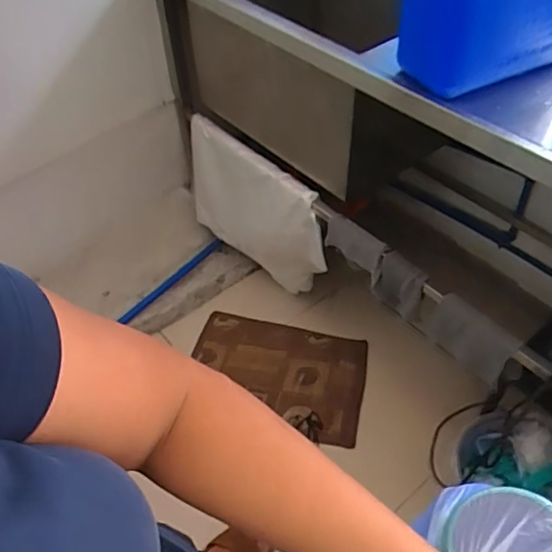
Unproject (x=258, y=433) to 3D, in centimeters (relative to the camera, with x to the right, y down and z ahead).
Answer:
(-1.1, 9.7, 33.2)

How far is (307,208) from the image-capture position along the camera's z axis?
129.9 centimetres

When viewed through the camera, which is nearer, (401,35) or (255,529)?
(255,529)

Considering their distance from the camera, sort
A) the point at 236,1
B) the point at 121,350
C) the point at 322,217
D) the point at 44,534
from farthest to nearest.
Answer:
1. the point at 322,217
2. the point at 236,1
3. the point at 121,350
4. the point at 44,534

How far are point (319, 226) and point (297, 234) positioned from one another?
79 millimetres

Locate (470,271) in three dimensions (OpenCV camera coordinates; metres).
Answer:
(0.634, -0.014, 1.771)

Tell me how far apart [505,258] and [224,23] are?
1.100 m

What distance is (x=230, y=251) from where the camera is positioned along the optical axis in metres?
1.745

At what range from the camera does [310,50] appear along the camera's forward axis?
943 mm

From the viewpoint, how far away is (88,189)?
153.1 centimetres

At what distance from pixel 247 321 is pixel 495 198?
2.681 feet

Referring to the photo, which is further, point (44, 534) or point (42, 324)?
point (42, 324)

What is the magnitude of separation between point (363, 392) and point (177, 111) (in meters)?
0.953

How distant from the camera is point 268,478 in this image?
1.074 ft

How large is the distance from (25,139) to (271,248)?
73.4 centimetres

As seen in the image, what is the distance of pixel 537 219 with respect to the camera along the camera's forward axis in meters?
1.523

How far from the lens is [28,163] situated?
4.895 ft

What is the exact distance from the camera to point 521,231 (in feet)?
5.293

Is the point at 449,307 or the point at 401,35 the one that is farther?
the point at 449,307

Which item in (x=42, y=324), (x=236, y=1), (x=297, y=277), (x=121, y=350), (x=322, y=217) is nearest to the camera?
(x=42, y=324)

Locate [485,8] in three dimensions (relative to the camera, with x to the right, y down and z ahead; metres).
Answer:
(0.319, -0.408, 0.826)

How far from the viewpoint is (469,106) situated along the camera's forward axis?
34.11 inches

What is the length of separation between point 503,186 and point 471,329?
61.7cm
